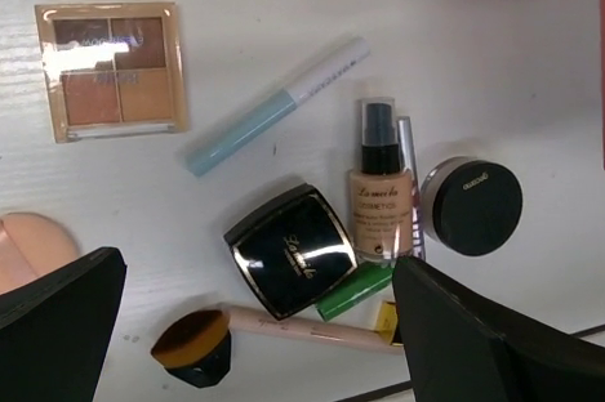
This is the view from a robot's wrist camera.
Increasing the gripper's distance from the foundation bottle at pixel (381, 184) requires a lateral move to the left.
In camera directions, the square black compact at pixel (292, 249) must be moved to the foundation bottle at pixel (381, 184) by 51 mm right, 37 mm up and 7 mm back.
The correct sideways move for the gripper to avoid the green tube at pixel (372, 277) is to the left.
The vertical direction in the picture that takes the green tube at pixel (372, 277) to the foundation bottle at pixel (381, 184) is up.
